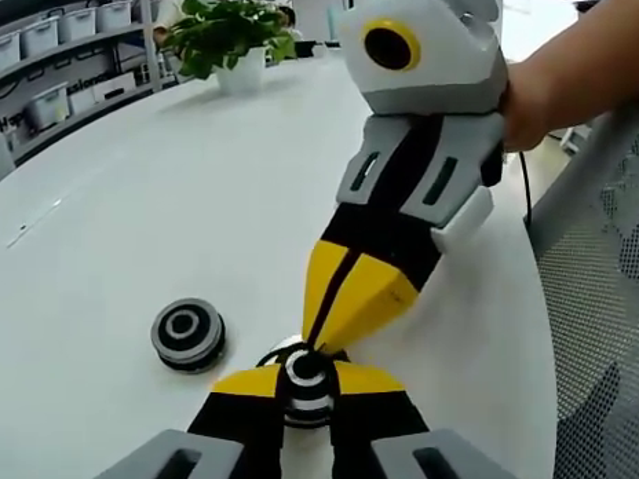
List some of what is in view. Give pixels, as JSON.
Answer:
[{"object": "rubber ring", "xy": [307, 413]}]

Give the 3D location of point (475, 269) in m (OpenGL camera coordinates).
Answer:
(0.115, -0.022, -0.193)

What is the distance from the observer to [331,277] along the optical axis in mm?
126

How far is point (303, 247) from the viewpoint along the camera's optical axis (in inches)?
8.53

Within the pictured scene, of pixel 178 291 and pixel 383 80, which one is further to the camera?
pixel 178 291

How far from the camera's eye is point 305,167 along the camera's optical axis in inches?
12.58

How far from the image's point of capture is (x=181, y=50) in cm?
57.6

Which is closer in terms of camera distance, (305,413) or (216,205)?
(305,413)

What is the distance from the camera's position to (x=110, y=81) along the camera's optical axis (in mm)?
1665

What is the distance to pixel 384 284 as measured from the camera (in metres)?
0.109

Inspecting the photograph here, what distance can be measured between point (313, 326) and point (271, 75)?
1.055m

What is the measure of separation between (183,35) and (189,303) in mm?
715

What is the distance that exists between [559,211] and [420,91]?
0.209 meters

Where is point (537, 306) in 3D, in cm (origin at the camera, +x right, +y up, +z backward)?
(15.5, -4.9, -16.1)

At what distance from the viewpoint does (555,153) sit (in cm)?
229.2

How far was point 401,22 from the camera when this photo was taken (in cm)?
9.0

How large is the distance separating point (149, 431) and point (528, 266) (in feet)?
0.920

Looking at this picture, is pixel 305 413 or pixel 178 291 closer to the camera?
pixel 305 413
